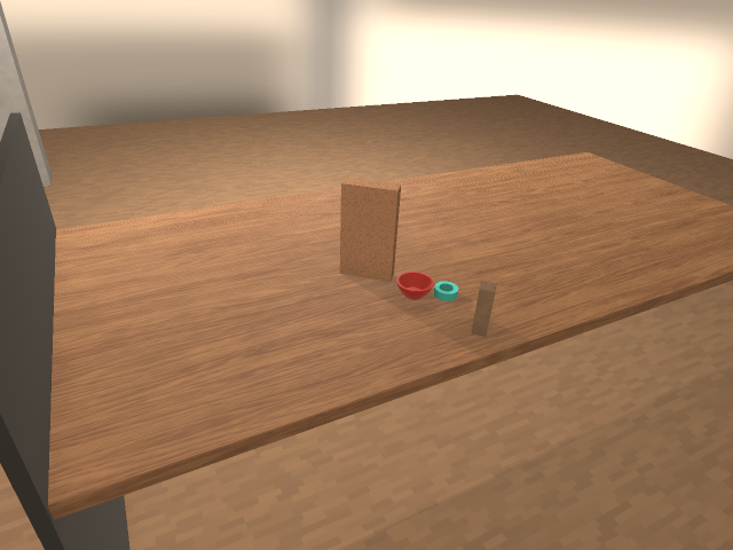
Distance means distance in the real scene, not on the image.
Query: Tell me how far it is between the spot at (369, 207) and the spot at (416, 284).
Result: 0.20 meters
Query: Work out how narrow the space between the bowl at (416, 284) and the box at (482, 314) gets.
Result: 0.11 meters
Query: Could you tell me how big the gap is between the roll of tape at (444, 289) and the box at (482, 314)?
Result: 0.09 meters
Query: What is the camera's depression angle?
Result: 31 degrees
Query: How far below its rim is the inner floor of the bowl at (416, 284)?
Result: 0.03 meters
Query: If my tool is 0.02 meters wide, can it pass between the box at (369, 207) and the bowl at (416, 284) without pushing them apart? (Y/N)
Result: Y
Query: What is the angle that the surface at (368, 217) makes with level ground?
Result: 90 degrees
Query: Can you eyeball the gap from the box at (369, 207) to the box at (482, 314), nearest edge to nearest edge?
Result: 0.22 meters
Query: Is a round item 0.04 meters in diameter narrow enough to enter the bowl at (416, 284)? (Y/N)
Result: Y
